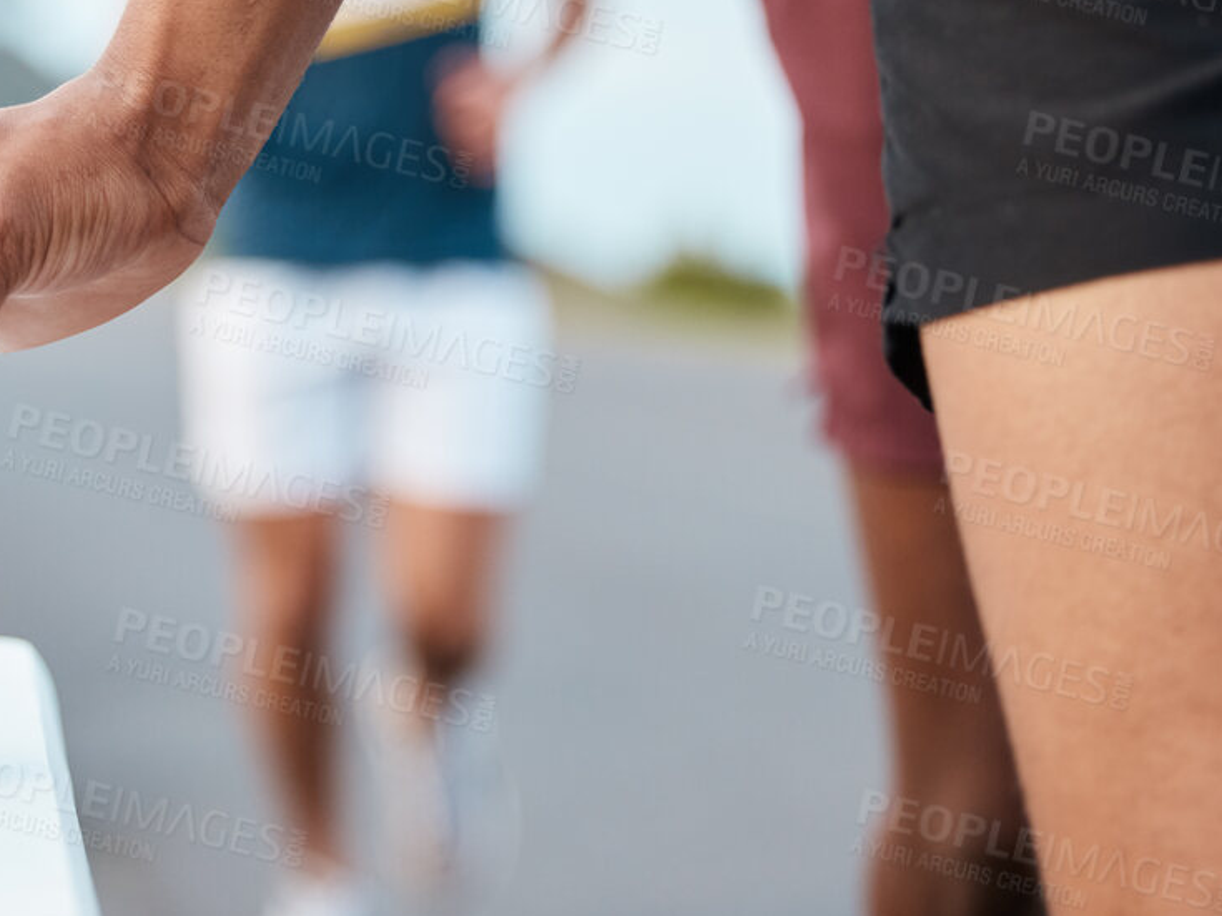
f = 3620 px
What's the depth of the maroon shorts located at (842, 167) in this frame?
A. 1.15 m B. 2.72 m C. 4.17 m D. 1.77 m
B
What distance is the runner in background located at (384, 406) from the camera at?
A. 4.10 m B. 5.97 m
A
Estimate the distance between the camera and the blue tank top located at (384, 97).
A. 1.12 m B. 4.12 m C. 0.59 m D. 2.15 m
B
